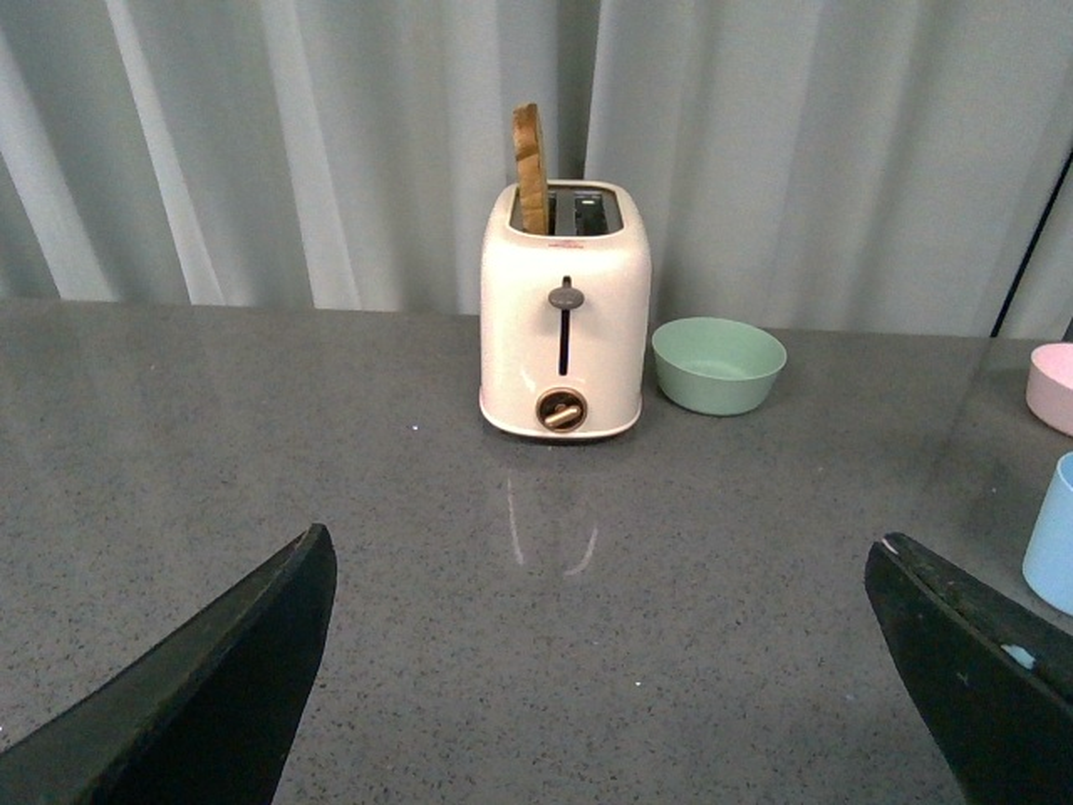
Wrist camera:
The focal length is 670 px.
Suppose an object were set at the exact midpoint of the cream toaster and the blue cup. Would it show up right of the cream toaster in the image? yes
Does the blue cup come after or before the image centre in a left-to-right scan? after
